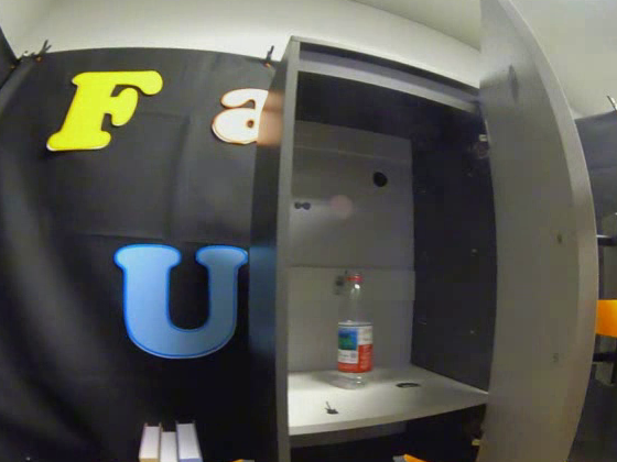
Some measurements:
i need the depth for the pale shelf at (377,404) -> Approximately 46.3 centimeters.
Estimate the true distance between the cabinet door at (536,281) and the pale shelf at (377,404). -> That's roughly 32.6 centimeters.
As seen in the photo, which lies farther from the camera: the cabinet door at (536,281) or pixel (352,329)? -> Pixel (352,329), it's more distant.
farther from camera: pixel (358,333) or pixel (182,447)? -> Pixel (358,333) is the more distant one.
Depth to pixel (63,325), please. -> Pixel (63,325) sits about 66.6 centimeters away.
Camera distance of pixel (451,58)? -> That's 142.2 centimeters.
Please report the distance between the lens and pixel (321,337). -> 70.5 centimeters.
